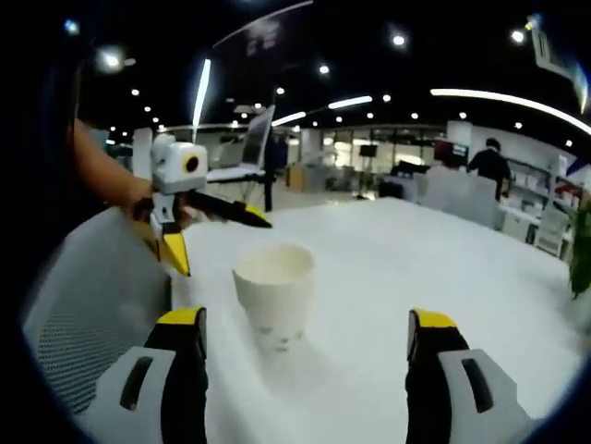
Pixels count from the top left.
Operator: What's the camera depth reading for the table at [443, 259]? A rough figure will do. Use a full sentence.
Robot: The image puts the table at [443, 259] at a depth of 402 mm.
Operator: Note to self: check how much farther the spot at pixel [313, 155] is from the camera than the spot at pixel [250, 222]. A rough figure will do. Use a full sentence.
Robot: The spot at pixel [313, 155] is farther from the camera than the spot at pixel [250, 222] by 4996 mm.
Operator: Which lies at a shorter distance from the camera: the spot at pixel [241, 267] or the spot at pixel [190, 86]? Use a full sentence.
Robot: Of the spot at pixel [241, 267] and the spot at pixel [190, 86], the lower depth value goes to the spot at pixel [241, 267].
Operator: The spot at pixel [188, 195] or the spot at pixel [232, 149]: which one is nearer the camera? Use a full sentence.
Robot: The nearer to the camera, of the spot at pixel [188, 195] and the spot at pixel [232, 149], is the spot at pixel [188, 195].
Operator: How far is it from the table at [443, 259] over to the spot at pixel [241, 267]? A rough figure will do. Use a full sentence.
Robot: Between the table at [443, 259] and the spot at pixel [241, 267], the distance is 476 mm.
